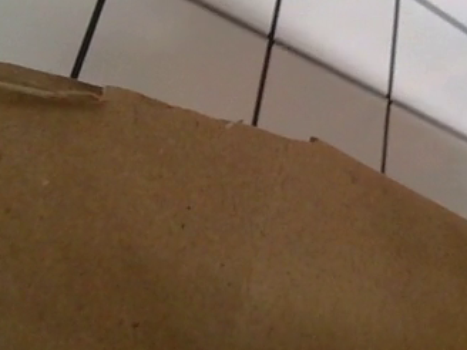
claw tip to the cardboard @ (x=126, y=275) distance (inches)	1.6
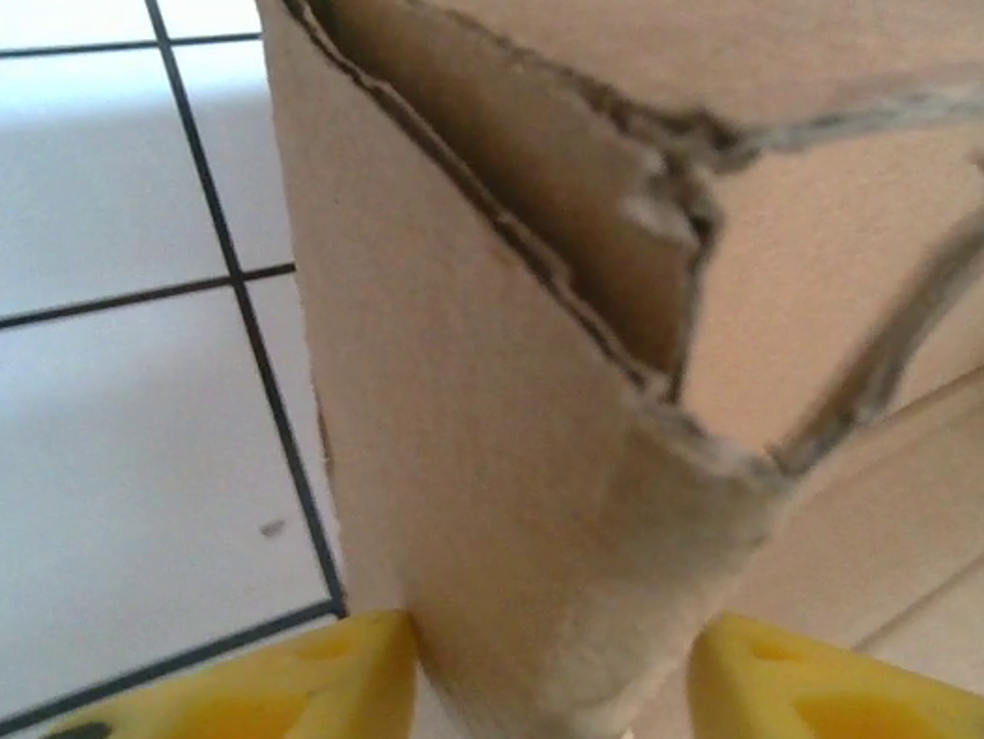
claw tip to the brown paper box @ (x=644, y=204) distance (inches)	2.5
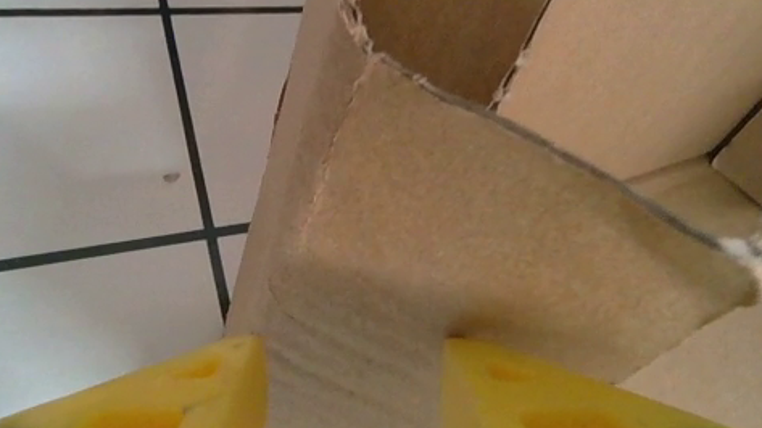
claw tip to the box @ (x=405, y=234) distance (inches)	1.1
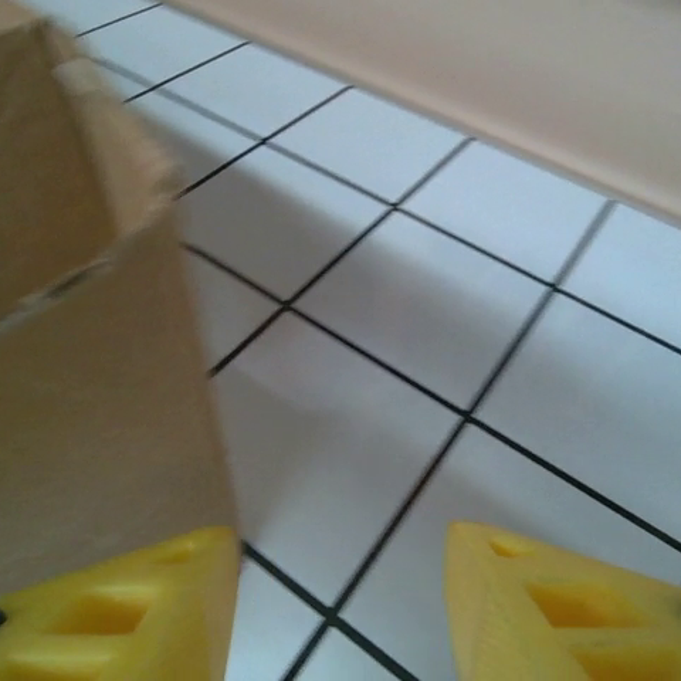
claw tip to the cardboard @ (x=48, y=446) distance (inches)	2.0
